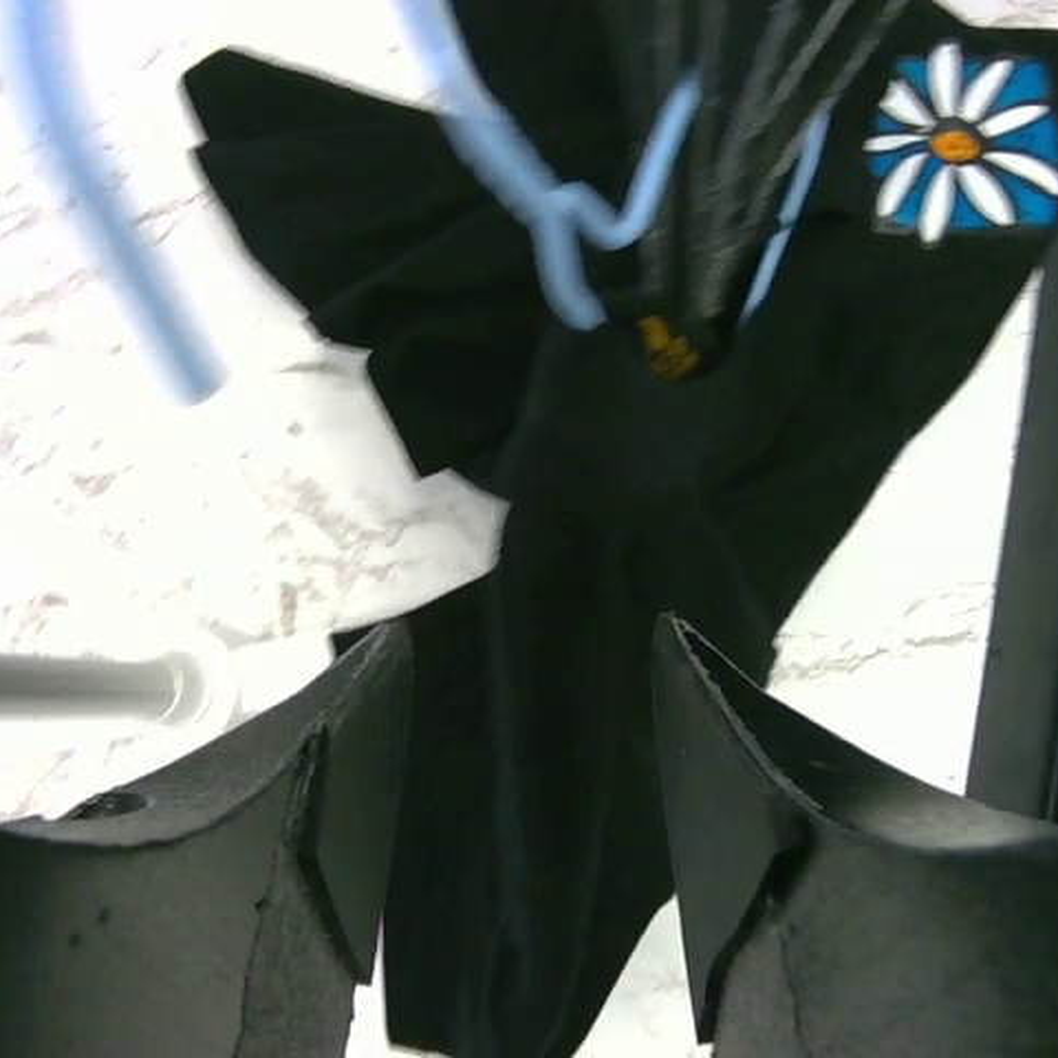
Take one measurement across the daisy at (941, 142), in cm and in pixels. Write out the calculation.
True size ≈ 6.8 cm
Edge pixels: (876, 158), (1050, 117)
Apparent size = √((1050 − 876)² + (158 − 117)²) = 179 px
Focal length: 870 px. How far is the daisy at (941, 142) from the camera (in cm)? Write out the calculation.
Distance from the camera = focal length × true size ÷ apparent size = 870 × 6.8 ÷ 179 = 33.1 cm
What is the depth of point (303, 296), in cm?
40.5
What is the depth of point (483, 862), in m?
0.36
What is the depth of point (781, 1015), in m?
0.07
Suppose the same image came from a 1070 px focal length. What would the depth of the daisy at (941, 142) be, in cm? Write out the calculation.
Distance from the camera = focal length × true size ÷ apparent size = 1070 × 6.8 ÷ 179 = 40.6 cm
